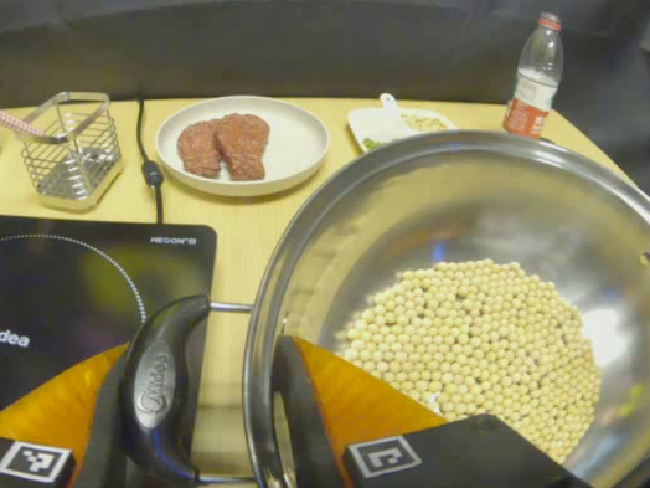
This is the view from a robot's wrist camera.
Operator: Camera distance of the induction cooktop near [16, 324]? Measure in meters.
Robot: about 0.208 meters
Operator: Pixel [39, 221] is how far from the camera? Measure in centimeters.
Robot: about 27.9 centimeters
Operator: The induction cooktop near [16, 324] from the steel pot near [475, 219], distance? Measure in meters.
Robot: about 0.328 meters
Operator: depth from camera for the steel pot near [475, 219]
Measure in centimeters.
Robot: about 26.9 centimeters
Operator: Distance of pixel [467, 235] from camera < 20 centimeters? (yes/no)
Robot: no
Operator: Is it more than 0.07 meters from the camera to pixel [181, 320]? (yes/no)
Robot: yes
